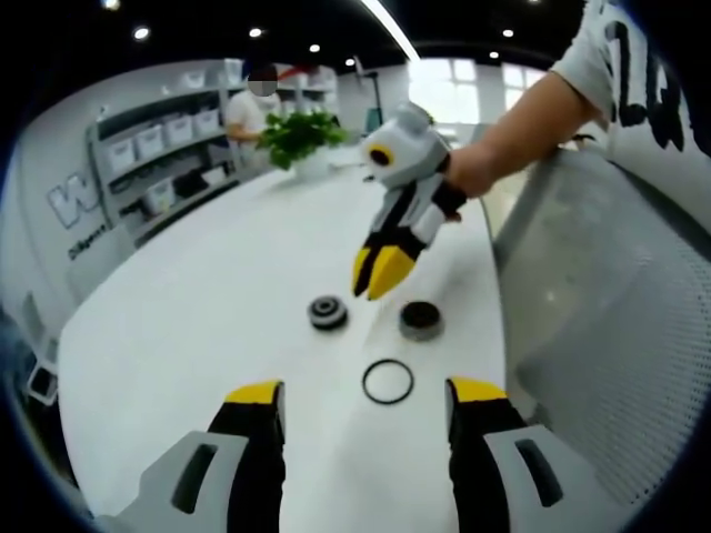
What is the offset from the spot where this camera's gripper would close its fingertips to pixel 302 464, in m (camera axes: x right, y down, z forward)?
(-0.047, 0.086, 0.014)

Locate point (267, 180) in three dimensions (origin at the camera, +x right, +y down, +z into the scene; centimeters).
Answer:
(-49.3, -48.2, 110.3)

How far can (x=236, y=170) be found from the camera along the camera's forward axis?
226.8 cm

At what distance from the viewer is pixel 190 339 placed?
0.25 metres

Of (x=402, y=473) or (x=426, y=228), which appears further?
(x=426, y=228)

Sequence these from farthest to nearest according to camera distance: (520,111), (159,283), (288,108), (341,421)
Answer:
1. (288,108)
2. (159,283)
3. (520,111)
4. (341,421)

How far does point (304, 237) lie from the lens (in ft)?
1.44

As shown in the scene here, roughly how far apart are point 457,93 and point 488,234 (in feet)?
14.81

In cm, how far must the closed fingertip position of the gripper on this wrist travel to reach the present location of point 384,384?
8.0

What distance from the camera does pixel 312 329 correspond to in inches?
9.70

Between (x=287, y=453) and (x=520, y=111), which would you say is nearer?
(x=287, y=453)

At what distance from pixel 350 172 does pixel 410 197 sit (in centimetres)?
72.2

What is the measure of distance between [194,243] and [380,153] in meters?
0.58

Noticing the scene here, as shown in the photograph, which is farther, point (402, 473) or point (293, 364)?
point (293, 364)

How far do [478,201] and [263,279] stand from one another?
482mm

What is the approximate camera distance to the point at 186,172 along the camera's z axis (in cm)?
191.2

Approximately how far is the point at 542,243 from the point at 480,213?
0.21 m

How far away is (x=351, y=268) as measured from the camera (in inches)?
13.06

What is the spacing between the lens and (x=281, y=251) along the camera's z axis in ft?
1.32

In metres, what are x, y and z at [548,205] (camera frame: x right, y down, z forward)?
(0.252, -0.089, 0.235)

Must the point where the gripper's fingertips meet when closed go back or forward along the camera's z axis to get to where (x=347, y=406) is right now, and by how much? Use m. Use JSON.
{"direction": "forward", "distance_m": 0.055}

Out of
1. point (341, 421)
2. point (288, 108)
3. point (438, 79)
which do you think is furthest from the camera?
point (438, 79)

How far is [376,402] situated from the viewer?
17.1cm

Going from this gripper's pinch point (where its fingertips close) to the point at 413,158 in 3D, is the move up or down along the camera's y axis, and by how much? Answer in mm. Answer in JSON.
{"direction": "up", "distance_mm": 165}

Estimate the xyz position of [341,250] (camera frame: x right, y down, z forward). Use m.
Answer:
(-0.031, -0.035, 0.374)

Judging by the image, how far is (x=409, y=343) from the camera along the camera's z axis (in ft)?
0.71

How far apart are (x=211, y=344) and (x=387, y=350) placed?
0.21 metres
